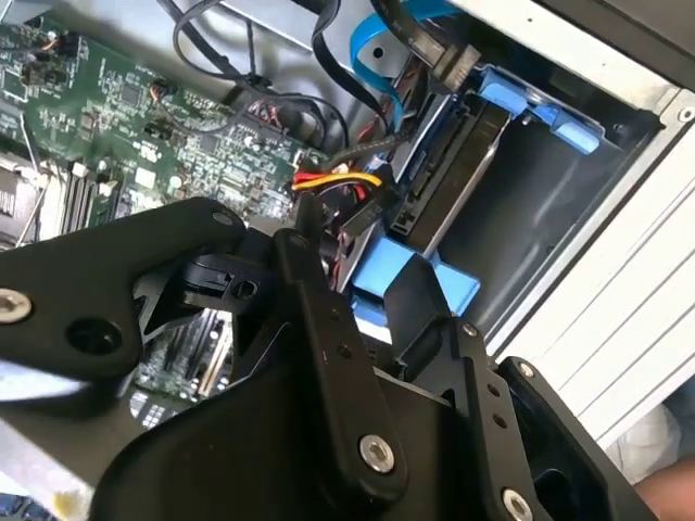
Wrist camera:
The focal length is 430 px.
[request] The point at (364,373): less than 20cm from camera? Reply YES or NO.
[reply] YES.
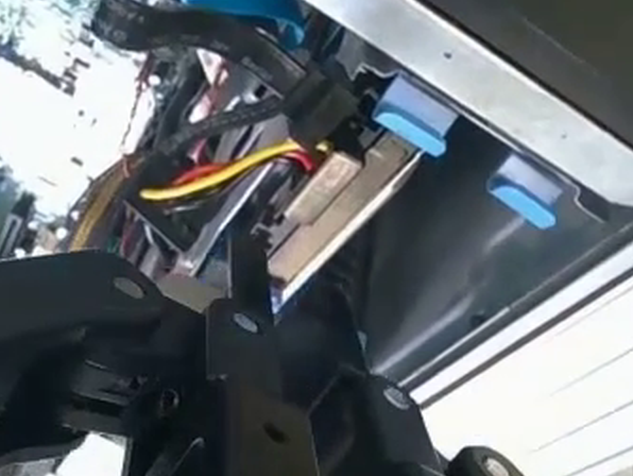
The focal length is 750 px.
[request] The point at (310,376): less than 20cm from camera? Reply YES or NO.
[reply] YES.
